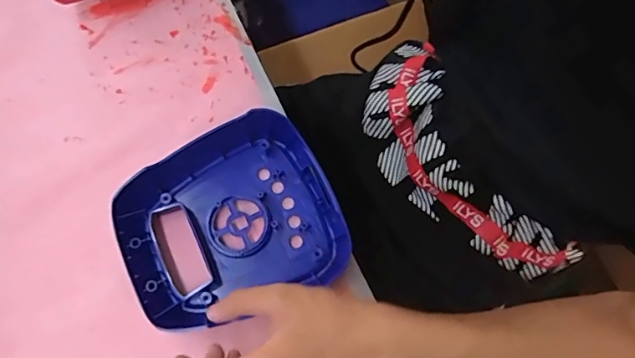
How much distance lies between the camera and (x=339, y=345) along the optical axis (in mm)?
306

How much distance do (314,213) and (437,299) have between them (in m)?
0.23

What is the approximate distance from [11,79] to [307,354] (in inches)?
15.92

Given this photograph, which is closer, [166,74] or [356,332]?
[356,332]

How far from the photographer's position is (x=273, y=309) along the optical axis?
0.32 m

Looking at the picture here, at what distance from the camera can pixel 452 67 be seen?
478mm

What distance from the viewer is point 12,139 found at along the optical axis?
1.496 ft

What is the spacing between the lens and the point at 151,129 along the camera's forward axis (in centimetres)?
45.9

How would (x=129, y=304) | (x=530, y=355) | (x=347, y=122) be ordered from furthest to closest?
(x=347, y=122) > (x=129, y=304) > (x=530, y=355)

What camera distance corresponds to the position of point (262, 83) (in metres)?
0.48

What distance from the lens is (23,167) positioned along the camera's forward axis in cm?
44.4

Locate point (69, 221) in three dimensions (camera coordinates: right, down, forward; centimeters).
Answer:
(-22.5, 3.8, 43.1)

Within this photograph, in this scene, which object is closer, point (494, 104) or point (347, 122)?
point (494, 104)

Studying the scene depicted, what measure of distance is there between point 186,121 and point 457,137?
27.0 cm

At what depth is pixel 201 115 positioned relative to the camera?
46.9 cm

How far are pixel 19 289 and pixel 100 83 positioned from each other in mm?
206

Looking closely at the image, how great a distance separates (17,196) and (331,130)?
0.33m

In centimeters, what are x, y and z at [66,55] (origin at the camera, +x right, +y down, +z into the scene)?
(-25.8, -12.7, 48.8)

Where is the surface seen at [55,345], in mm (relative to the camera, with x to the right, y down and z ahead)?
(-223, 142, 406)

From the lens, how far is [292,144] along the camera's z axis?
17.61 inches

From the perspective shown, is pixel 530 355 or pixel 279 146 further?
pixel 279 146

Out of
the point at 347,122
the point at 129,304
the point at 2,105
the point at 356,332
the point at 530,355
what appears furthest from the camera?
the point at 347,122

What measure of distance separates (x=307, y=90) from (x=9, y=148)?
0.34 meters
